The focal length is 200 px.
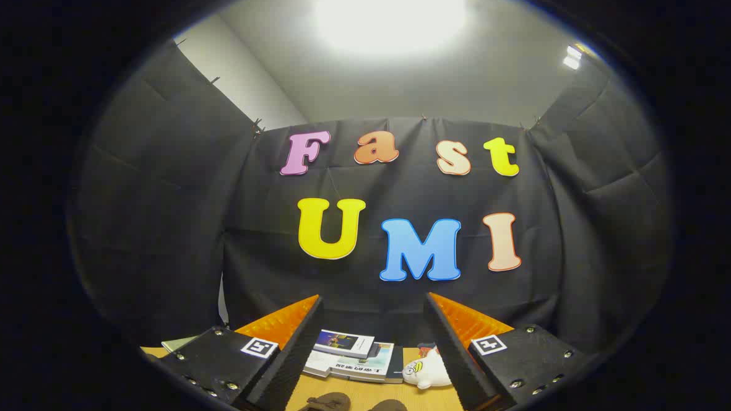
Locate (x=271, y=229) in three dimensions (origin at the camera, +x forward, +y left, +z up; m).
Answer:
(0.986, 0.498, -0.141)

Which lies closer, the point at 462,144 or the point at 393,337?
the point at 393,337

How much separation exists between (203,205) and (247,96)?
1718mm

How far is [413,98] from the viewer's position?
2.316m

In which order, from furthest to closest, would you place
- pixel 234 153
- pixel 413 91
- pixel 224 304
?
1. pixel 413 91
2. pixel 234 153
3. pixel 224 304

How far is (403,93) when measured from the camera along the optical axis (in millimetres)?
2269

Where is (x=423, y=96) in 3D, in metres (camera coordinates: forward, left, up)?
(2.253, -0.741, 1.667)

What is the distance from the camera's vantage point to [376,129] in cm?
116.4

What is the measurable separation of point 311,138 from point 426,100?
1945 millimetres

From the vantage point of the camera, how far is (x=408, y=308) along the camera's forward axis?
74.7cm

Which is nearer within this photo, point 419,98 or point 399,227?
point 399,227

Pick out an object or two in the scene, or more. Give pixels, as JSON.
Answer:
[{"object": "counter", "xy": [434, 408]}, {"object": "white plush toy", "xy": [428, 371]}]

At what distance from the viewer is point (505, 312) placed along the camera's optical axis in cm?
60.6

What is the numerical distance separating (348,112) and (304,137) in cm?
189.1

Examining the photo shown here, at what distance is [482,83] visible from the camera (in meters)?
1.756

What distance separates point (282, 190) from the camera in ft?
3.547

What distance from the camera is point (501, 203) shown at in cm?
83.1

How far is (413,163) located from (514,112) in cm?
239.6
